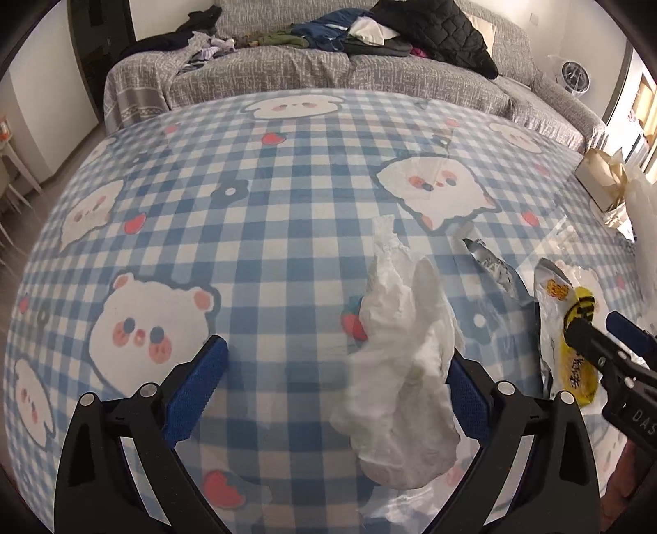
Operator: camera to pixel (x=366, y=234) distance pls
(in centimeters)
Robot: 15.6
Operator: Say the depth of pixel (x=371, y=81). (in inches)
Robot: 25.2
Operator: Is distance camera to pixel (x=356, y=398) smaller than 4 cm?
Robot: no
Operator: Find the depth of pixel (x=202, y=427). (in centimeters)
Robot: 9.5
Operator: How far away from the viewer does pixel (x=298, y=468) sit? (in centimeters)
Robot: 8.9
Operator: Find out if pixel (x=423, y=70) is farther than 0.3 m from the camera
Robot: yes
